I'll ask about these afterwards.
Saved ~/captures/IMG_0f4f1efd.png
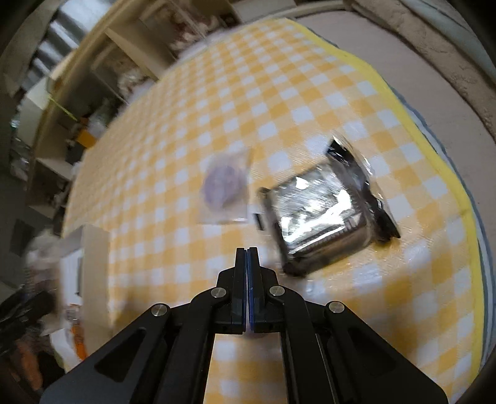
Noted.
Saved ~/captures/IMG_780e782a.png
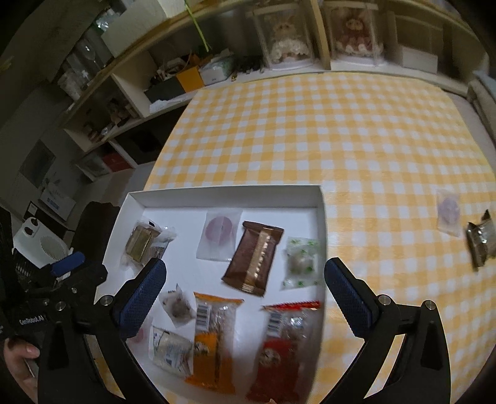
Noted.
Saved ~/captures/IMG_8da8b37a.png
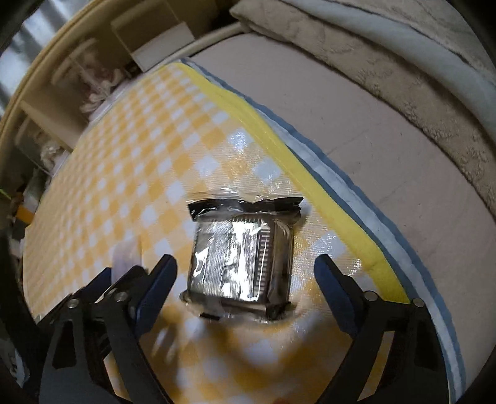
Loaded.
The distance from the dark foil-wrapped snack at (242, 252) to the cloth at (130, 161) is 22cm.
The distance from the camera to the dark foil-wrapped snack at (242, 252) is 11cm.
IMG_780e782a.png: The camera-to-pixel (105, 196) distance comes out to 99cm.
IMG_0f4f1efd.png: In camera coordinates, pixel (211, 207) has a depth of 19cm.
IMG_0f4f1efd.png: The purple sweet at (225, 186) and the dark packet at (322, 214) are 10cm apart.
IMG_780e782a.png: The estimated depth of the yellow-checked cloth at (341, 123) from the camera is 30cm.
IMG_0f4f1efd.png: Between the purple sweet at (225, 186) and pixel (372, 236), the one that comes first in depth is pixel (372, 236).
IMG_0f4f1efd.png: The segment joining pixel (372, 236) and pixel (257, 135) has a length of 15cm.
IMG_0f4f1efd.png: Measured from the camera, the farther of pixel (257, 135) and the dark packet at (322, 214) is pixel (257, 135).
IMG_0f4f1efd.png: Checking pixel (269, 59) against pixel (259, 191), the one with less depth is pixel (259, 191).
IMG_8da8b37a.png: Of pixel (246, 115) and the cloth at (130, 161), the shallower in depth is pixel (246, 115).
